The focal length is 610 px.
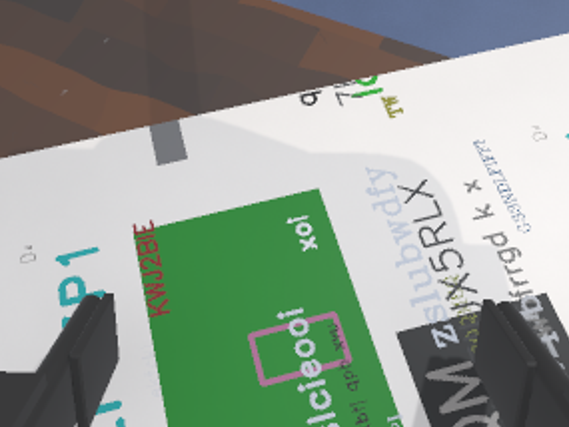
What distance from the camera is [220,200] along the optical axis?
175 millimetres

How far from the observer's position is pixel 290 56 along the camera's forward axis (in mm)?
201

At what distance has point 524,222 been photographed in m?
0.172

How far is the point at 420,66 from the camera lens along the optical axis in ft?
0.653

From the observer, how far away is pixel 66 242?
16.8 centimetres

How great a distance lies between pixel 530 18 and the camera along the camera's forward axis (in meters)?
0.210

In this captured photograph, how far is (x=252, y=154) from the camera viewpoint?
0.599 ft

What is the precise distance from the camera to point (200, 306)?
0.524 feet
